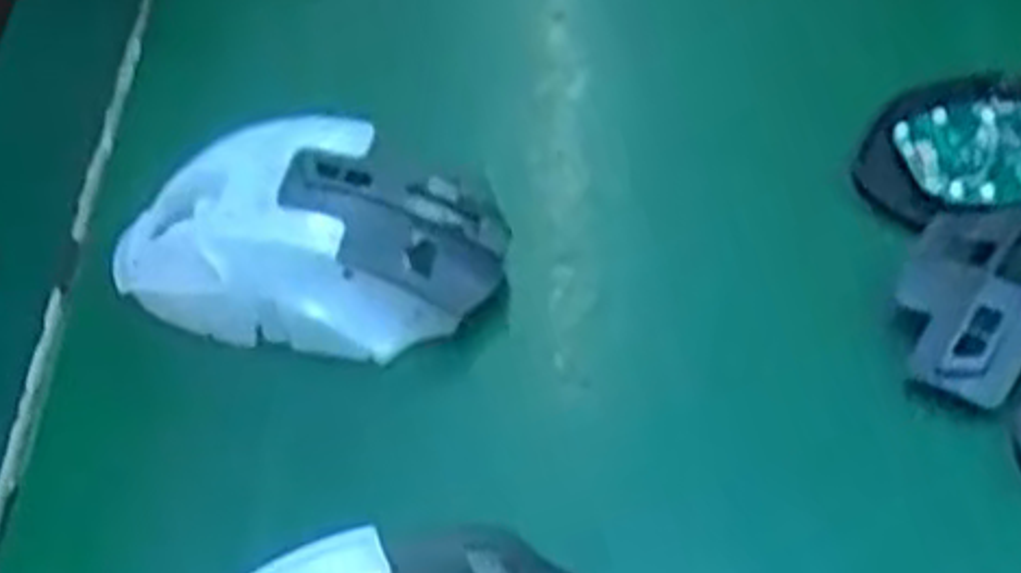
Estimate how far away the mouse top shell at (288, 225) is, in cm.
42.7
